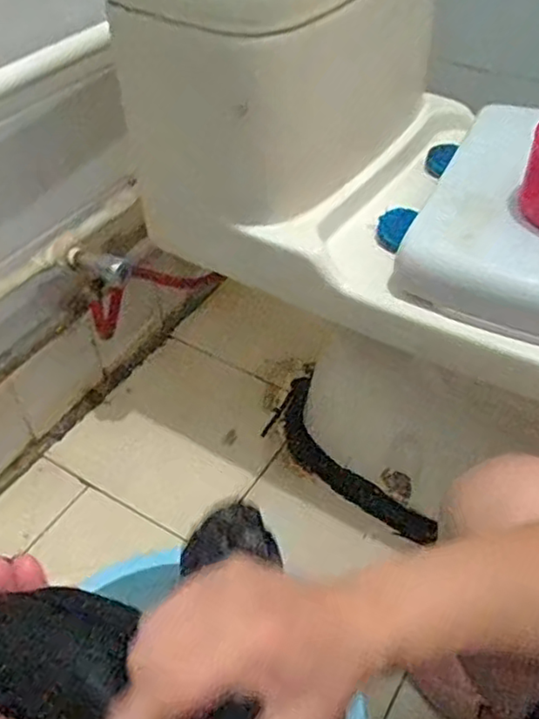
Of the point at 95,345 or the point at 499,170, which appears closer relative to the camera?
the point at 499,170

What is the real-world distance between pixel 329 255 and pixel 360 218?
0.298 ft

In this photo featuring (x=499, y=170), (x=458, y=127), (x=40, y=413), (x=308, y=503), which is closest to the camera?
(x=499, y=170)

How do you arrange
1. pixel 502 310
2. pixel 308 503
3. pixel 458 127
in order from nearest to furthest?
pixel 502 310 → pixel 458 127 → pixel 308 503

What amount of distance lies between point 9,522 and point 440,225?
27.58 inches

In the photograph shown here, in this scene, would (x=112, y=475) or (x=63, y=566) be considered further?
(x=112, y=475)

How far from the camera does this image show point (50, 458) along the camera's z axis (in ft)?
3.217

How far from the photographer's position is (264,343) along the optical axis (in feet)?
3.506

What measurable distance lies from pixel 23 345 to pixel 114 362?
0.231 m

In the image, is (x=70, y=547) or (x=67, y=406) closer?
(x=70, y=547)

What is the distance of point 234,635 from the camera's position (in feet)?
0.879

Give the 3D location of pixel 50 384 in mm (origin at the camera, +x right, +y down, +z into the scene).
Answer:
(-337, 39, 1029)

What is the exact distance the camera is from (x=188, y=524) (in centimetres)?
90.1

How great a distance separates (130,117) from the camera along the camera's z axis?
665mm

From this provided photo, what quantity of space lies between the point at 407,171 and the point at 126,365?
1.845ft

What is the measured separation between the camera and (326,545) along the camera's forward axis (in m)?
0.887

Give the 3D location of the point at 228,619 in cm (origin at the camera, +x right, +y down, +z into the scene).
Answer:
(-1.7, 11.1, 27.5)

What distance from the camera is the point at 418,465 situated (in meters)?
0.837

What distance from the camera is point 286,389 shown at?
3.544 ft

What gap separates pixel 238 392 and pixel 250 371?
4.4 centimetres

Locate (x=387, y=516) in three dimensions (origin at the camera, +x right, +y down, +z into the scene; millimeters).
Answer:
(165, 219, 889)

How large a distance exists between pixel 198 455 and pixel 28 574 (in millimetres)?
630

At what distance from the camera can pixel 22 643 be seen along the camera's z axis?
31.1 centimetres
